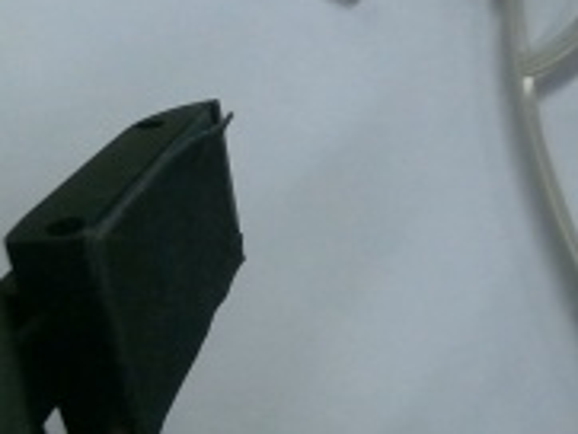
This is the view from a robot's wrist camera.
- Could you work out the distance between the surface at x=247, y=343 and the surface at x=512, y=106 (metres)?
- 0.138 m
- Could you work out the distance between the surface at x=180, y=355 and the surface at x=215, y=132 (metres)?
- 0.032 m
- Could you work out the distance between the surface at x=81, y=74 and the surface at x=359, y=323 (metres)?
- 0.141 m
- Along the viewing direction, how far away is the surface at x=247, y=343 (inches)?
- 9.2 in
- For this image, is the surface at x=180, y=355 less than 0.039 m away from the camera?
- No
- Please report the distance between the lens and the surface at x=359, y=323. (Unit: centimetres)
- 23.5 cm
